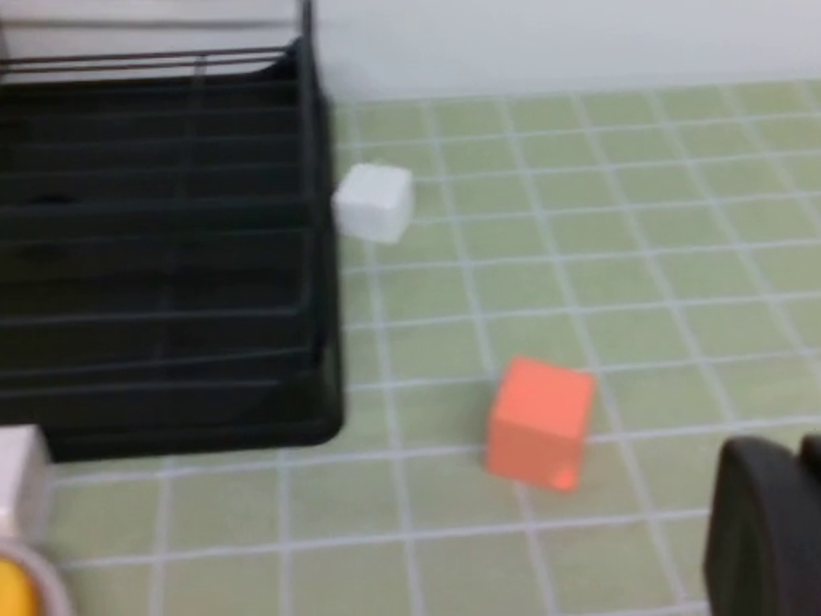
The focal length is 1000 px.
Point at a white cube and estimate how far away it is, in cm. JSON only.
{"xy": [373, 199], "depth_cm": 51.7}
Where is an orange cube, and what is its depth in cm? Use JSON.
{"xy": [540, 423], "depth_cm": 38.5}
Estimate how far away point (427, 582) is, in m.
0.377
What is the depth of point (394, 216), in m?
0.523
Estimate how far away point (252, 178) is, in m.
0.533
